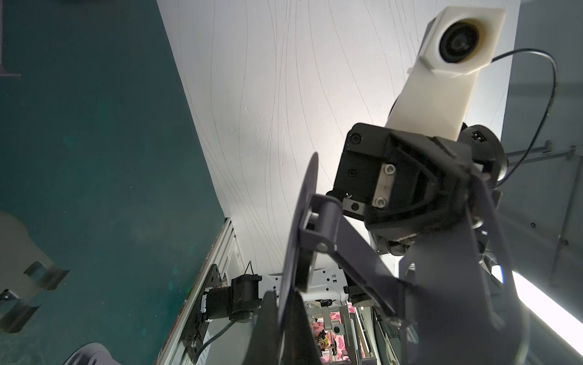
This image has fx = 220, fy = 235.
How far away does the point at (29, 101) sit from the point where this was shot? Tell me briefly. Its depth is about 22.8 cm.
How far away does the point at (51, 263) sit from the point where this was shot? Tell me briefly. Its depth is about 21.5 cm.
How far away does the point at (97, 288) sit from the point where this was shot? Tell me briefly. Its depth is about 27.4 cm.
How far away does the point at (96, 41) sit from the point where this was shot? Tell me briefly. Its depth is about 32.7 cm.
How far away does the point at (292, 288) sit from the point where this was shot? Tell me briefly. Its depth is about 9.1 cm.
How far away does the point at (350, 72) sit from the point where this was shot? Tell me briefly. Its depth is about 63.9 cm.
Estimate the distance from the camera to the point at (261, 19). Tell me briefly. It's about 58.6 cm away.
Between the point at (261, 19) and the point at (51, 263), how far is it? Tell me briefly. Close to 63.7 cm.
